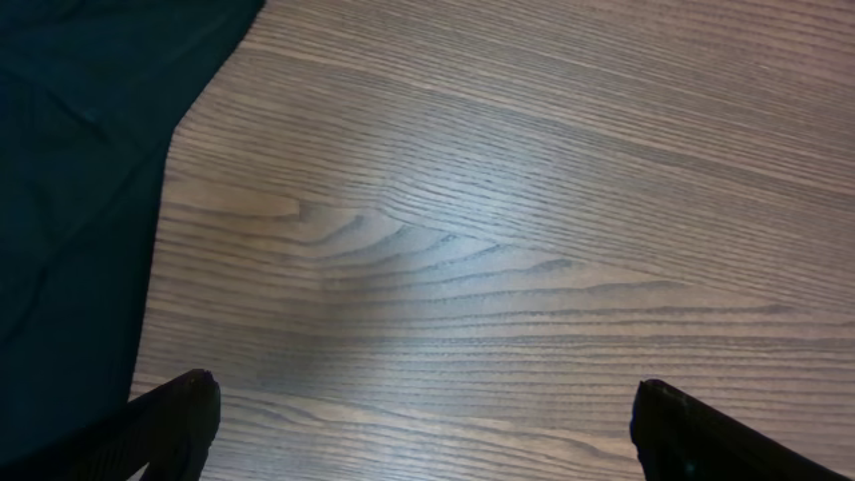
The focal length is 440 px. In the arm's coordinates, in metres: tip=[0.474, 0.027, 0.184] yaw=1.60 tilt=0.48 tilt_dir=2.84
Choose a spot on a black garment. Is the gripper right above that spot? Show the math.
Black garment: pixel (111, 62)
Where the gripper would land: (378, 290)
Gap right in the picture ≈ -0.155 m
Gap up in the picture ≈ 0.133 m
Picture right, in the arm's axes = (cos(yaw), sin(yaw)) = (cos(1.60), sin(1.60)) = (-0.029, 1.000)
Picture up, in the arm's axes = (-sin(yaw), cos(yaw)) = (-1.000, -0.029)
Move = gap right × picture right + gap up × picture up = -0.155 × (-0.029, 1.000) + 0.133 × (-1.000, -0.029) = (-0.129, -0.159) m
Goal = tip + move = (0.474, 0.027) + (-0.129, -0.159) = (0.345, -0.132) m
Length of the move = √((-0.129)² + (-0.159)²) = 0.205 m
Lined up (within 0.02 m)? 0.205 ≥ 0.02, so no
